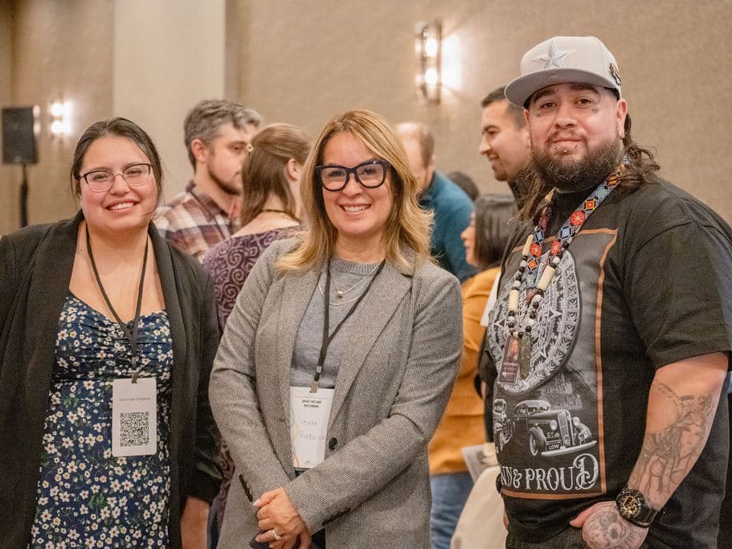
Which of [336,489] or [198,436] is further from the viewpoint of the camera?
[198,436]

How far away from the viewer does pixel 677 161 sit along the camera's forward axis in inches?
161

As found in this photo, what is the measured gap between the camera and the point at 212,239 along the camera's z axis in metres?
3.60

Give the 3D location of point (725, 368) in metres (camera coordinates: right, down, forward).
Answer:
(0.60, 0.16, 1.47)

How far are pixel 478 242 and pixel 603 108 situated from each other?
131 centimetres

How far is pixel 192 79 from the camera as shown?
662 centimetres

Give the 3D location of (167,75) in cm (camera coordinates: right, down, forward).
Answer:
(-148, -148, 658)

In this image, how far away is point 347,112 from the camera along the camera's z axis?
2.04 metres

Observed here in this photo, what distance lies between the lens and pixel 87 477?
205 cm

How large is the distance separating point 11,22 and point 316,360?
22.9 feet

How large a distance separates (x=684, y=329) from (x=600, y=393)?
0.20m

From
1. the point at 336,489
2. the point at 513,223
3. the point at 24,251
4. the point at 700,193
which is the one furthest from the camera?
the point at 700,193

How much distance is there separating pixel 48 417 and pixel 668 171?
122 inches

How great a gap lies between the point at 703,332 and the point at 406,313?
2.20ft

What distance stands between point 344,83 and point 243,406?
4.83 meters

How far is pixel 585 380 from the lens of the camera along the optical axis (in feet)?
5.17

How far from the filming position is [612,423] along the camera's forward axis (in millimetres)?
1568

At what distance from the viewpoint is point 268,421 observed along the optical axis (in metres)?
1.92

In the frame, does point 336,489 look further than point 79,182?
No

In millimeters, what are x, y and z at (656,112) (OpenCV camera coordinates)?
(1389, -777, 4244)

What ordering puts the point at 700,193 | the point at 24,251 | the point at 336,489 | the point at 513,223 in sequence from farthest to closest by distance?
the point at 700,193
the point at 513,223
the point at 24,251
the point at 336,489

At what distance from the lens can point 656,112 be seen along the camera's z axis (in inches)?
167

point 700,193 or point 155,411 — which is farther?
point 700,193
